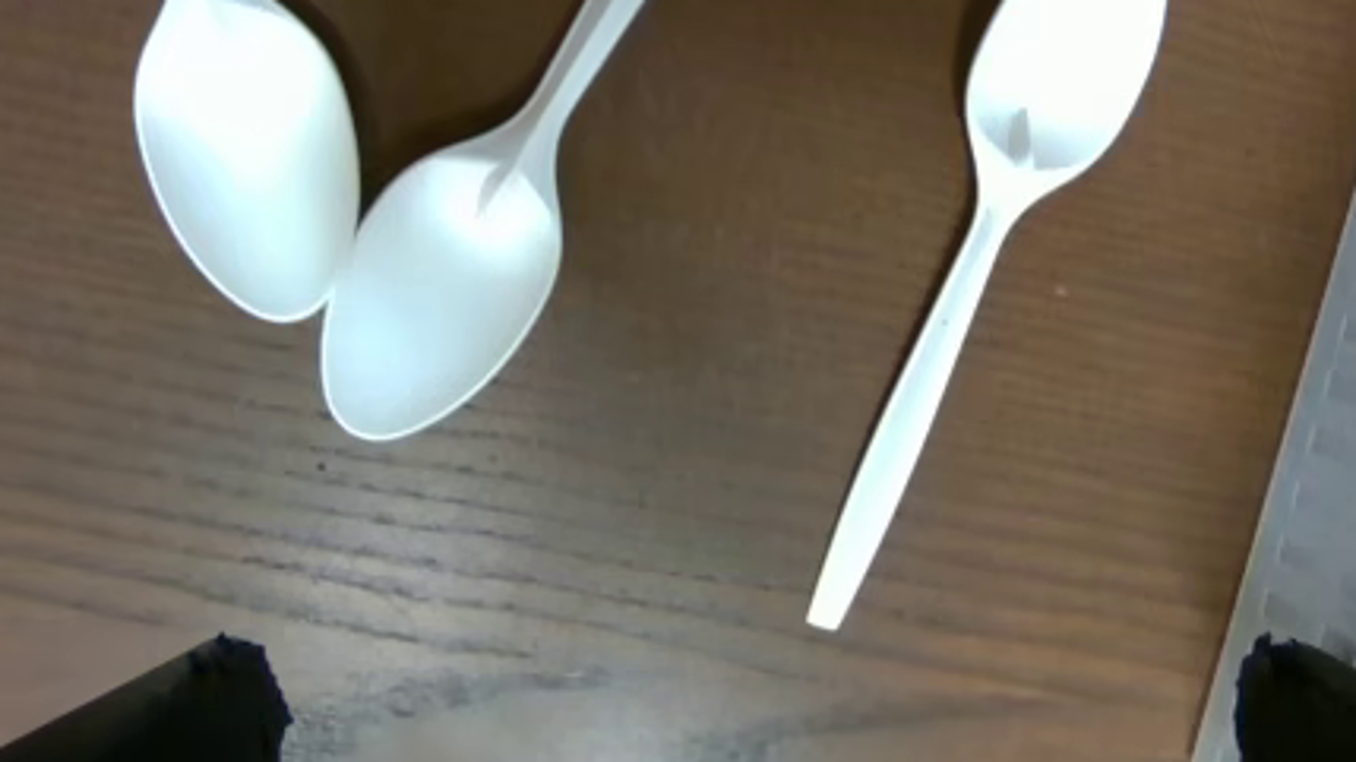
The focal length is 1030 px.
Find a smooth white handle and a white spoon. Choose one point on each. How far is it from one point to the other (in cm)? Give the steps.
Smooth white handle: at (934, 362), depth ≈ 23.1 cm
White spoon: at (1073, 36), depth ≈ 21.8 cm
Difference across the image ≈ 7.5 cm
Depth difference = 23.1 − 21.8 = 1.3 cm
Straight-line distance = √(difference across the image² + depth difference²) = √(7.5² + 1.3²) = 7.6 cm
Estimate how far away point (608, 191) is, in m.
0.21
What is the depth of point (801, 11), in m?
0.21
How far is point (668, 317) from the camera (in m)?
0.22
